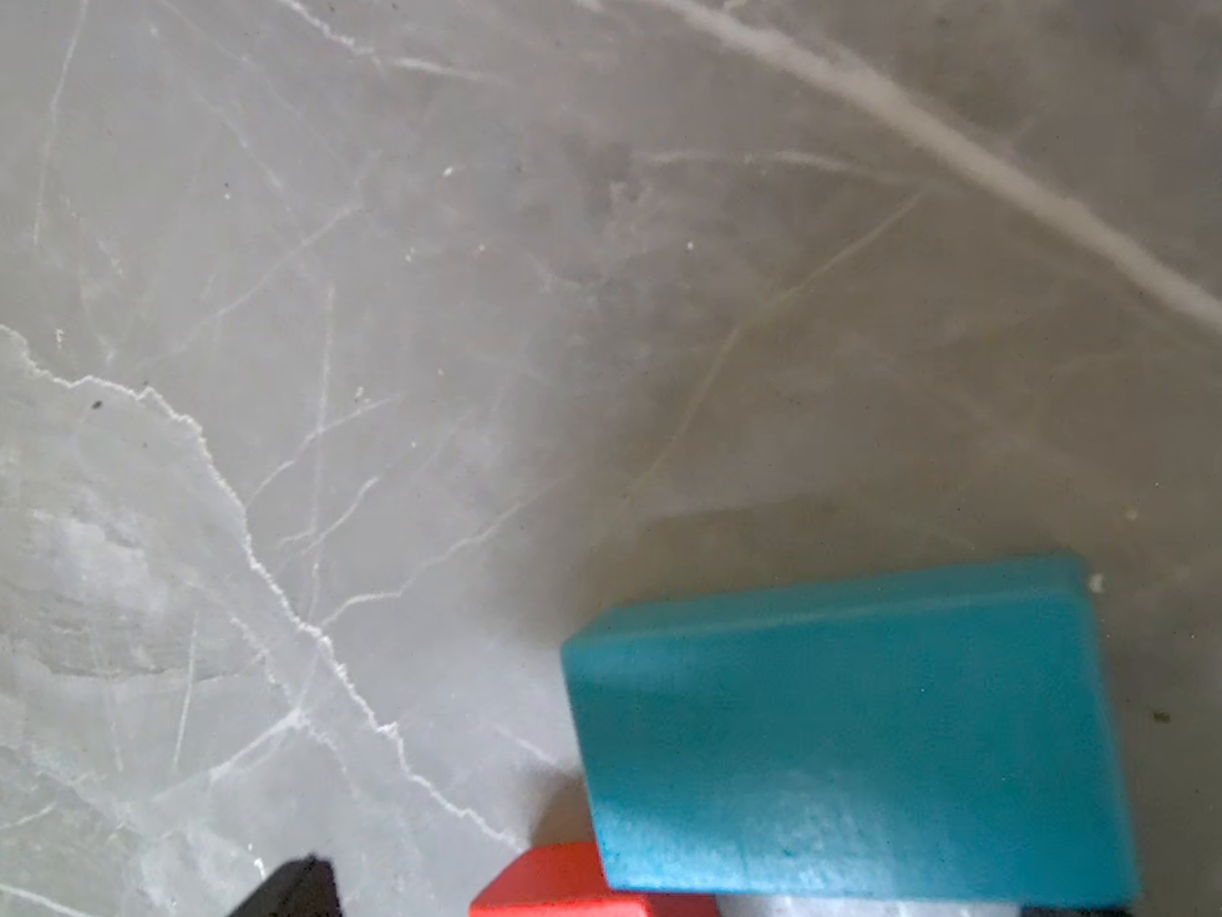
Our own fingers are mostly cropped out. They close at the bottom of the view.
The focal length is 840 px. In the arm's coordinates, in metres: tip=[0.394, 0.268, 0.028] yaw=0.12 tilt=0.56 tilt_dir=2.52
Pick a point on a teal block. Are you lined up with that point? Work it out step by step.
Teal block: at (863, 738)
Where the gripper would land: (685, 881)
Gap right in the image ≈ 0.021 m
Gap up in the image ≈ 0.021 m
Image right, in the arm's axes = (cos(yaw), sin(yaw)) = (cos(0.12), sin(0.12)) = (0.993, 0.120)
Image up, in the arm's axes = (-sin(yaw), cos(yaw)) = (-0.120, 0.993)
Move = gap right × image right + gap up × image up = 0.021 × (0.993, 0.120) + 0.021 × (-0.120, 0.993) = (0.018, 0.023) m
Target = tip + move = (0.394, 0.268) + (0.018, 0.023) = (0.412, 0.291) m
Distance to move = √(0.018² + 0.023²) = 0.029 m
Lined up (within 0.02 m)? 0.029 ≥ 0.02, so no
